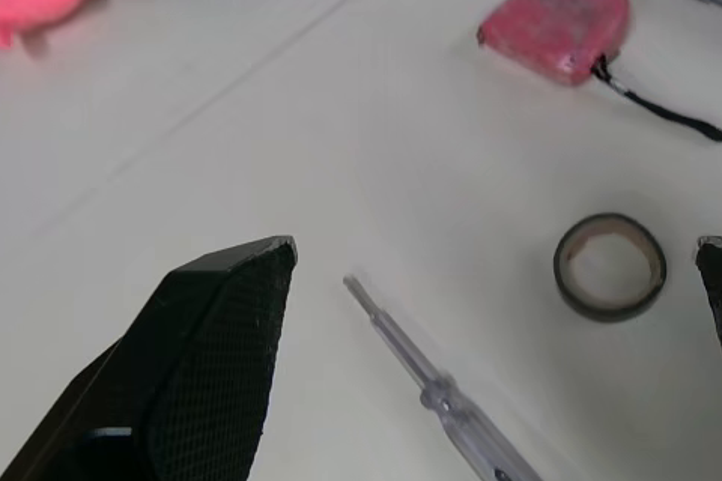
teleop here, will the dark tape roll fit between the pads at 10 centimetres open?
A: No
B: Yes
B
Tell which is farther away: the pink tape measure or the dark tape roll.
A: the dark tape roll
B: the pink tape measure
B
